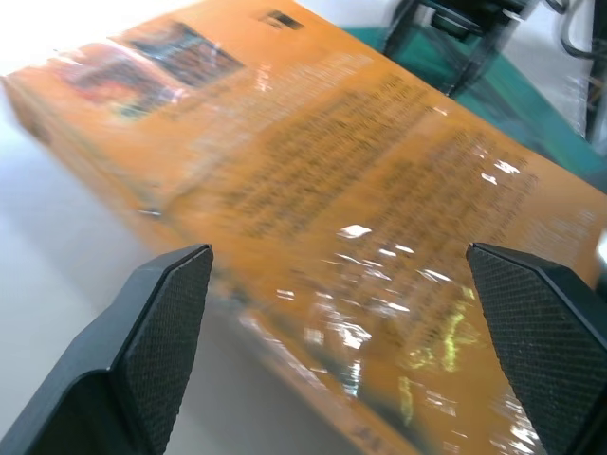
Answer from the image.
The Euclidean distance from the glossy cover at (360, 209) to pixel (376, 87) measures 2.8 in.
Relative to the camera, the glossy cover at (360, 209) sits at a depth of 5.5 in.
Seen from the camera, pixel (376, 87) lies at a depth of 6.9 in.
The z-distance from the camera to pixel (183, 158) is 5.4 in.
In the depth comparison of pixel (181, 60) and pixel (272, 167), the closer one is pixel (272, 167).
